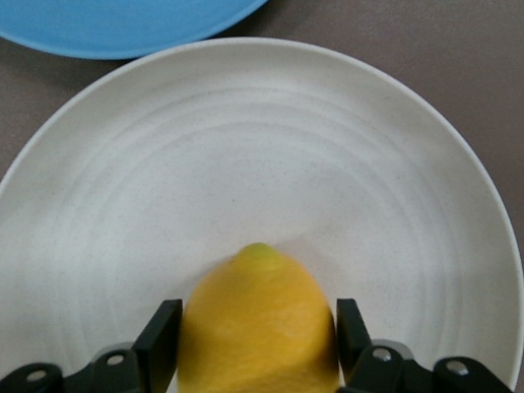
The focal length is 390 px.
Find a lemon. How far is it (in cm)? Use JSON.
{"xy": [258, 342], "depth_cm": 12.3}
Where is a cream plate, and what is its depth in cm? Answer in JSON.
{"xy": [211, 147], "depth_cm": 17.0}
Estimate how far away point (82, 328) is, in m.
0.173
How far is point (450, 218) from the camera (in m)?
0.165
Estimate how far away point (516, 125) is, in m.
0.185
